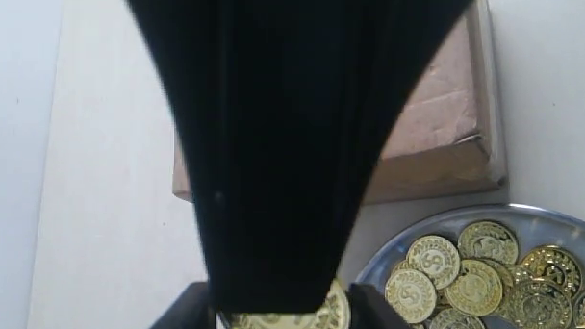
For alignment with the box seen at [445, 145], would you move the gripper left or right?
right

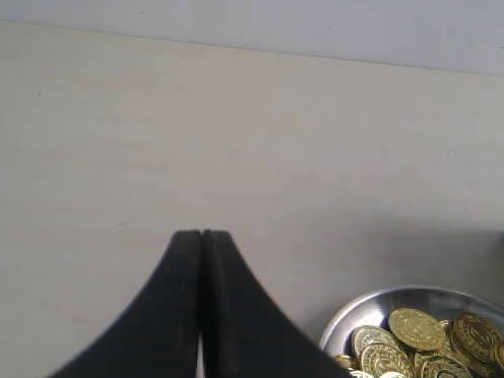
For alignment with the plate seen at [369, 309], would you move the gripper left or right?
right

